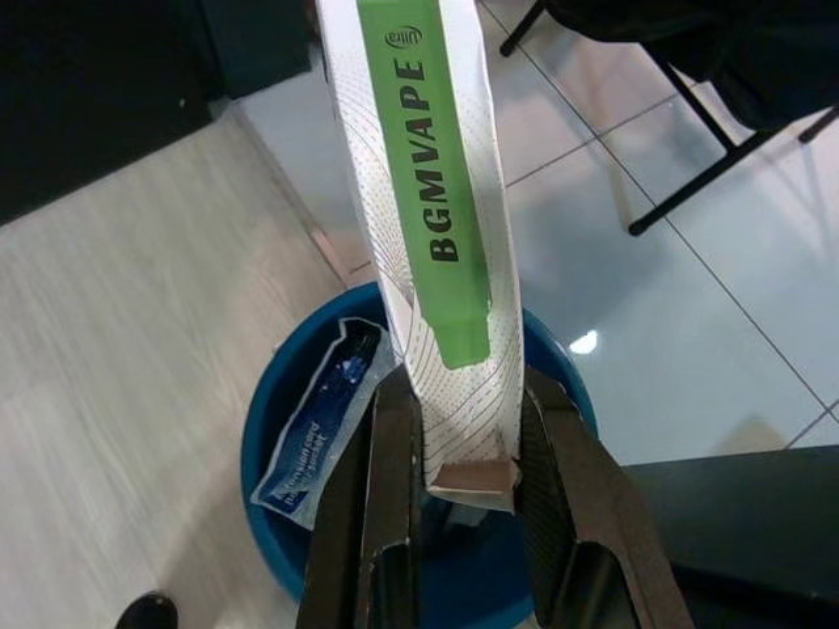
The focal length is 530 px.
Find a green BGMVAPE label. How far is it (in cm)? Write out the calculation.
Pixel: (403, 29)
Opposite edges: (394, 186), (467, 173)
Size in the image = sqrt((467 - 394)**2 + (186 - 173)**2) = 74 px
Real size ~ 1.3 cm
Depth = focal length * real size / size in the image = 530 * 1.3 / 74 = 9.3 cm
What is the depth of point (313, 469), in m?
0.434
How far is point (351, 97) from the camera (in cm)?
9.0
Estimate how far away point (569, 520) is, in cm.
6.8
